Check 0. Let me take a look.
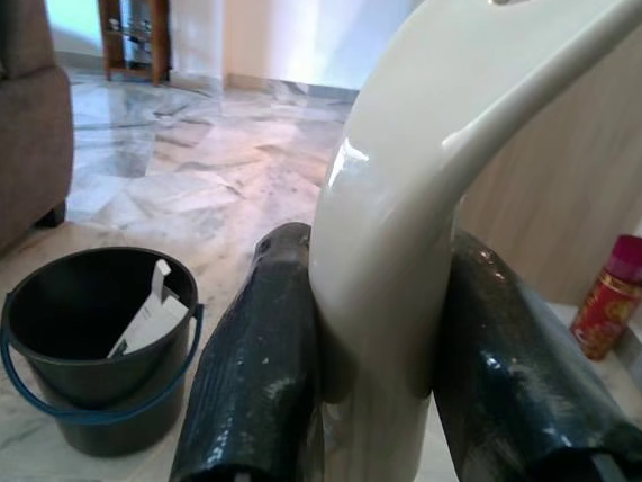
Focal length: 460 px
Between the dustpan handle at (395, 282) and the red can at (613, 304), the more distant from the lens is the red can.
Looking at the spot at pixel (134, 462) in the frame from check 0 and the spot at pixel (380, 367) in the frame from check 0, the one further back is the spot at pixel (134, 462) in the frame from check 0.
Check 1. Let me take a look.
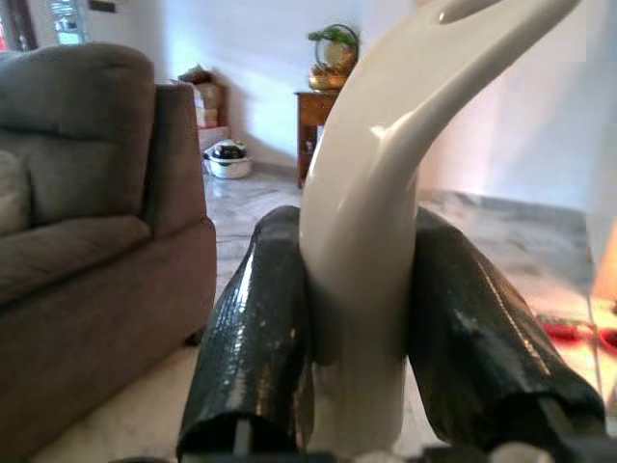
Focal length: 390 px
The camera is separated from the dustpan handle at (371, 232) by 0.06 m.
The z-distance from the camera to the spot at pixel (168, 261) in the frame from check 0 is 0.81 m.
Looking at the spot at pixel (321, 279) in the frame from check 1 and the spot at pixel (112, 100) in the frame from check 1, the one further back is the spot at pixel (112, 100) in the frame from check 1.
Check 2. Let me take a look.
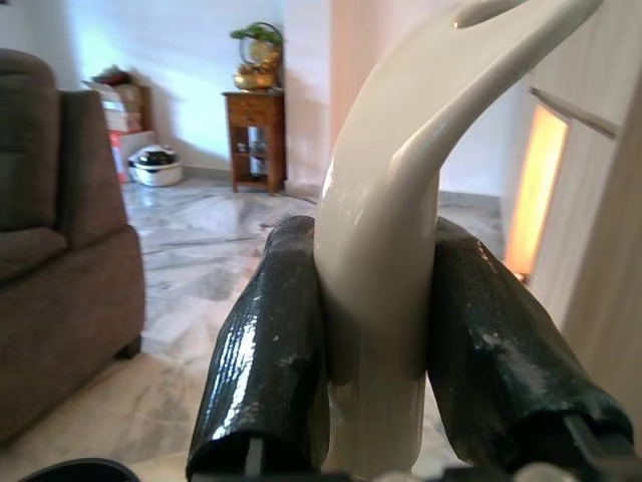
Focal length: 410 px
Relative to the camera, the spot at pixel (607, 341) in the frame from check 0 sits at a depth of 1.08 m.
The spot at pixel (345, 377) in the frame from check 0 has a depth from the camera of 0.07 m.
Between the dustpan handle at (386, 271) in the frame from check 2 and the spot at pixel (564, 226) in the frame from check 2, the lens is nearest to the dustpan handle at (386, 271) in the frame from check 2.
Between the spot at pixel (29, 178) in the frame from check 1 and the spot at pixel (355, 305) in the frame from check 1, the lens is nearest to the spot at pixel (355, 305) in the frame from check 1.
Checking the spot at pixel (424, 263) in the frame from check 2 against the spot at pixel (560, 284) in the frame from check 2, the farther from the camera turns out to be the spot at pixel (560, 284) in the frame from check 2.
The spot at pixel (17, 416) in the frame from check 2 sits 0.90 m from the camera.
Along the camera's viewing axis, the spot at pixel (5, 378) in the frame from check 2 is 0.85 m out.
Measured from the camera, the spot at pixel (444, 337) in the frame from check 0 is 0.07 m away.
